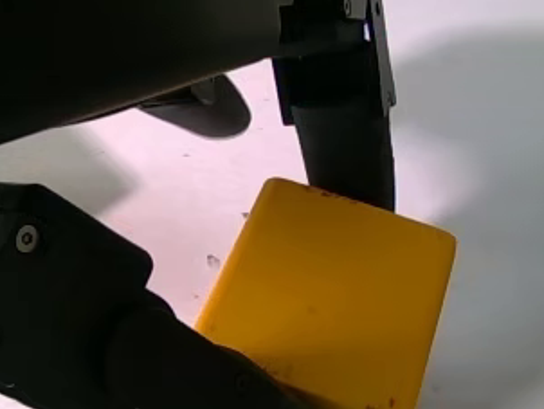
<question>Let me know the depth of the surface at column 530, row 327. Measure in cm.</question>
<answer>The surface at column 530, row 327 sits about 27.9 centimeters away.</answer>
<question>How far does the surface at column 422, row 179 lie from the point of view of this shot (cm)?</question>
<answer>Approximately 30.8 centimeters.</answer>
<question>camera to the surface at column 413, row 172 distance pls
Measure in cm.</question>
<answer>Around 31.0 centimeters.</answer>
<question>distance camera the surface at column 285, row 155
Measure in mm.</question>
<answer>Approximately 300 millimeters.</answer>
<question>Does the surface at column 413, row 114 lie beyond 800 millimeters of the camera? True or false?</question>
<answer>false</answer>
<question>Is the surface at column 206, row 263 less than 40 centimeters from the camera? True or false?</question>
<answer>true</answer>
